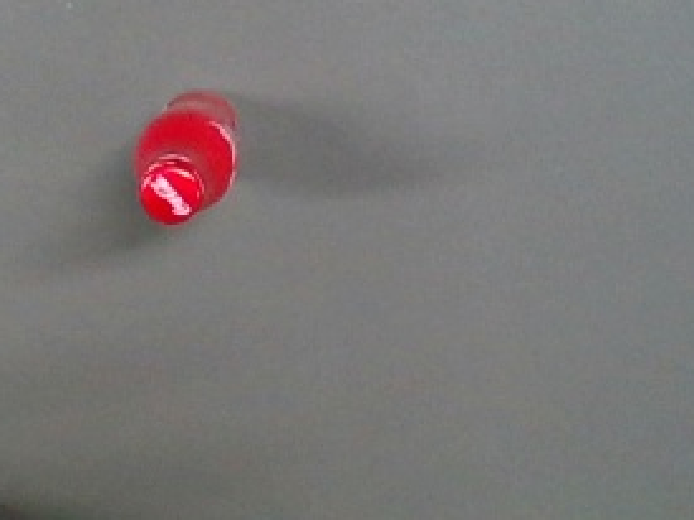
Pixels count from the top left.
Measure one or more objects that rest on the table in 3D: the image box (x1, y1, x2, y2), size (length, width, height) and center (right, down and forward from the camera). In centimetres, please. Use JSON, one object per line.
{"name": "red bottle", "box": [134, 91, 237, 225], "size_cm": [4.6, 3.9, 16.9], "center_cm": [-8.0, -6.0, 50.1]}

